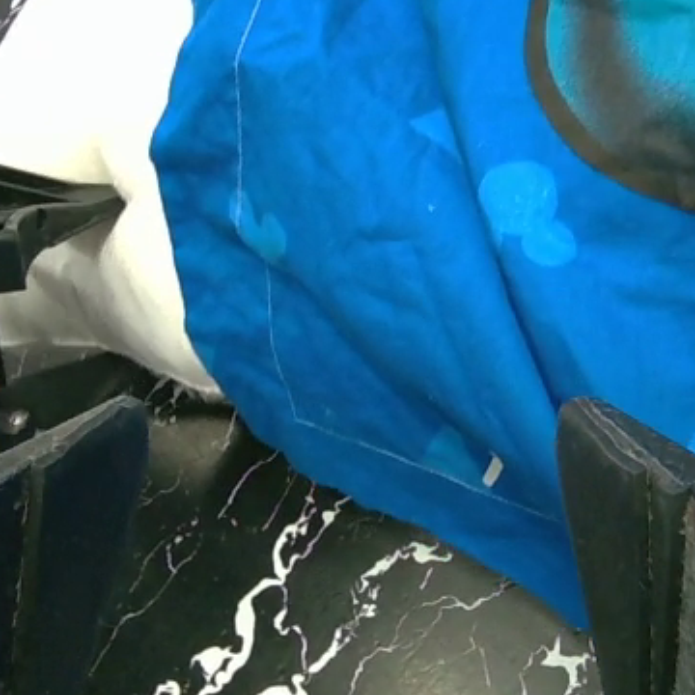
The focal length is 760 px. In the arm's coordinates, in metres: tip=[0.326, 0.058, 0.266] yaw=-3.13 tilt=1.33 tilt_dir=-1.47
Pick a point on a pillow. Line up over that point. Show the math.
Pillow: pixel (103, 107)
Where the gripper would land: (536, 568)
Offset right in the picture ~ -0.135 m
Offset up in the picture ~ 0.165 m
Picture right, in the arm's axes = (cos(yaw), sin(yaw)) = (cos(-3.13), sin(-3.13)) = (-1.000, -0.012)
Picture up, in the arm's axes = (-sin(yaw), cos(yaw)) = (0.012, -1.000)
Move = offset right * picture right + offset up * picture up = -0.135 * (-1.000, -0.012) + 0.165 * (0.012, -1.000) = (0.137, -0.163) m
Target = tip + move = (0.326, 0.058) + (0.137, -0.163) = (0.463, -0.105) m
Distance to move = sqrt(0.137**2 + (-0.163)**2) = 0.213 m
Lined up before the move (within 0.02 m)? 0.213 >= 0.02, so no
